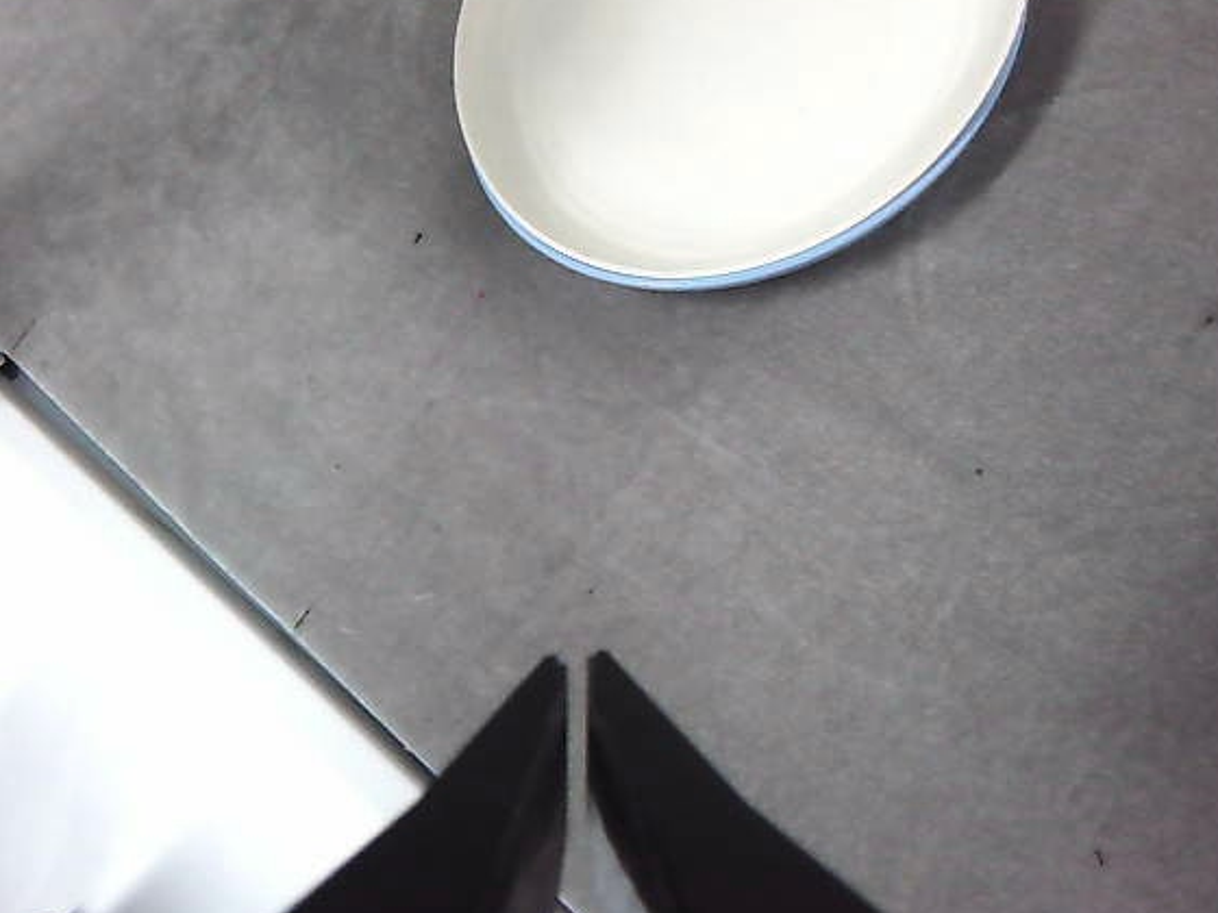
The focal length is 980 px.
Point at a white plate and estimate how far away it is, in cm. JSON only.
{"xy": [697, 107], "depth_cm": 36.4}
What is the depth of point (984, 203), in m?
0.32
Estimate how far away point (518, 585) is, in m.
0.34
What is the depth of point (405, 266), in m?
0.40
